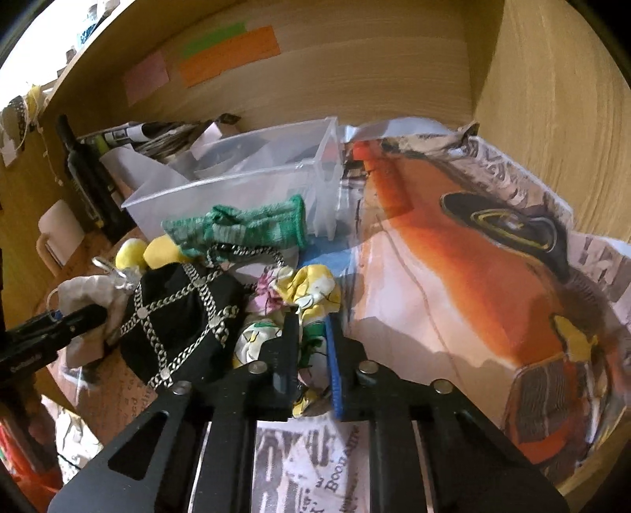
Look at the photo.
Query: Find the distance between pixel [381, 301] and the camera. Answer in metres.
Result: Roughly 0.150 metres.
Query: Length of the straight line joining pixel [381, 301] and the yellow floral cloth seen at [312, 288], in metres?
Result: Roughly 0.049 metres.
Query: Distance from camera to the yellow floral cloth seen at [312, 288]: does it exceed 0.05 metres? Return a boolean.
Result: True
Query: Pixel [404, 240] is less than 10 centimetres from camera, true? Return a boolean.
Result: False
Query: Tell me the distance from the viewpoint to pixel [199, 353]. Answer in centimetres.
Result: Roughly 11.7 centimetres.
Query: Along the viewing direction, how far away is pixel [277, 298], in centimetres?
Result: Roughly 13.9 centimetres.
